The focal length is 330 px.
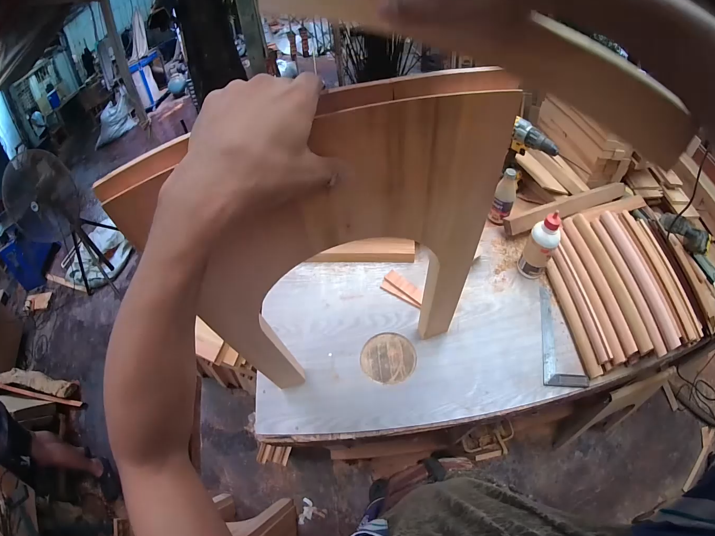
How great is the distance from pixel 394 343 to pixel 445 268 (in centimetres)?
27.9

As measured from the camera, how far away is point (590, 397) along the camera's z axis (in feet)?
3.351

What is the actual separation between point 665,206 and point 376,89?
1.344 m

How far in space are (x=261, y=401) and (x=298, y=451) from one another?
86.9 cm

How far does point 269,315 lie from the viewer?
0.732 meters

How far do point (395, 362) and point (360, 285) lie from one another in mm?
206

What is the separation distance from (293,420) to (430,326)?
0.331 meters

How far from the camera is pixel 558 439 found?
3.604 ft

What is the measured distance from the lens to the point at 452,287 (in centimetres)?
50.7

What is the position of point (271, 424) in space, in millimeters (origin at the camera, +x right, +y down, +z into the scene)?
(-179, 311, 583)

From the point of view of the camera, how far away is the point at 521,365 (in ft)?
1.971

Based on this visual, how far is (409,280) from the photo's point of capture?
73.6 centimetres

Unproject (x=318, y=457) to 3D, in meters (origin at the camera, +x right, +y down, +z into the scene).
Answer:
(-0.190, 0.829, 1.249)

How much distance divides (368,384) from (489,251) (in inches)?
17.79

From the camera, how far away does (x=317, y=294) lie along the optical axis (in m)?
0.758

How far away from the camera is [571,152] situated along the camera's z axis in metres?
0.888

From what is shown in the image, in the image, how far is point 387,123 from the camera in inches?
9.57

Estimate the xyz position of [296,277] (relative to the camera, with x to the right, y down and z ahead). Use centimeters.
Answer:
(-15.0, 2.3, 78.9)
